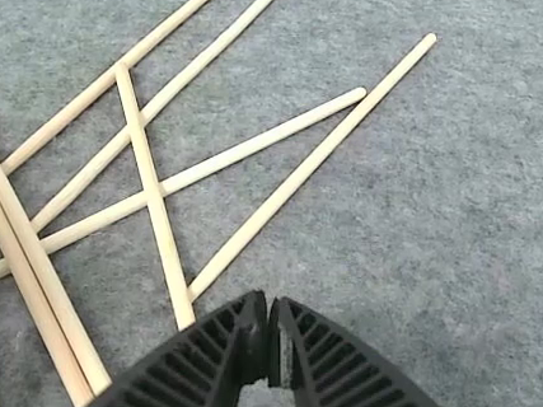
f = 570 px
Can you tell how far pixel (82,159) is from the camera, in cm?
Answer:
Close to 22.5 cm.
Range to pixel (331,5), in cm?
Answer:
Estimated at 28.6 cm.
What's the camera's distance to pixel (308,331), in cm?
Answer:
Pixel (308,331) sits about 12.1 cm away.
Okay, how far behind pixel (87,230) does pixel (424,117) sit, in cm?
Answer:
By about 4.2 cm.
